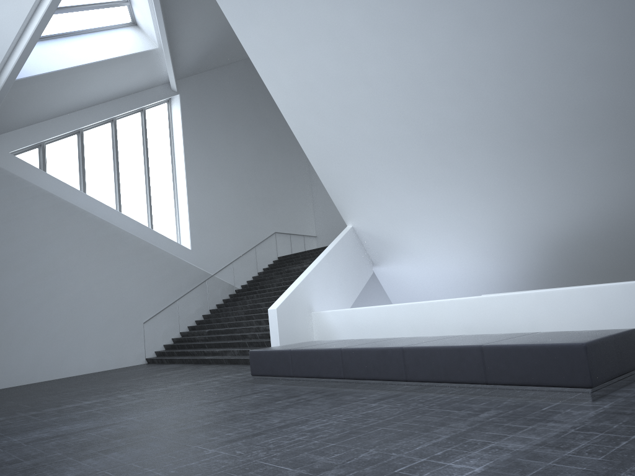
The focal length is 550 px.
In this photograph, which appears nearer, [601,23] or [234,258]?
[601,23]

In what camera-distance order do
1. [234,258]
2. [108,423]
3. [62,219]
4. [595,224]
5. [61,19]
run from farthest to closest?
1. [234,258]
2. [62,219]
3. [61,19]
4. [595,224]
5. [108,423]

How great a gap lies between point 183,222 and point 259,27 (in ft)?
30.8

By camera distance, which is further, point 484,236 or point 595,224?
point 484,236

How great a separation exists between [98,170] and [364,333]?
10.5 meters

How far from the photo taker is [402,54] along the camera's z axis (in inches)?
422

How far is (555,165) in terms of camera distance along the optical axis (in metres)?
10.9

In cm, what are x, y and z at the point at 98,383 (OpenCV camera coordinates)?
(-487, 325, 1225)

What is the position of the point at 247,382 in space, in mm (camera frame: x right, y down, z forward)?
(-1242, 2566, 9788)

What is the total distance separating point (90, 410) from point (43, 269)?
8.01m

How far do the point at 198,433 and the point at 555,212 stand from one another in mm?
9346

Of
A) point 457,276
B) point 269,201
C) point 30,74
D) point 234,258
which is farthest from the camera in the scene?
point 269,201

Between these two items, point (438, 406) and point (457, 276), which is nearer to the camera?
point (438, 406)

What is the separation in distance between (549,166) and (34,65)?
12406 mm

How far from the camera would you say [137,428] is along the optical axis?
6405 mm

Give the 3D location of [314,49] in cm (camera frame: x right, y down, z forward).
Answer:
(-6, -410, 1198)

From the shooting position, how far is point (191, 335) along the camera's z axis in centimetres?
1820

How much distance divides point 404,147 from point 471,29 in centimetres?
398

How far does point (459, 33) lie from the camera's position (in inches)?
378

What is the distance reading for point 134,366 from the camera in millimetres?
16474

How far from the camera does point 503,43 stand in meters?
9.29

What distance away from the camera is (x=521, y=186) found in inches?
470

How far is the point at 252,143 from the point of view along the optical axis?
78.1 ft
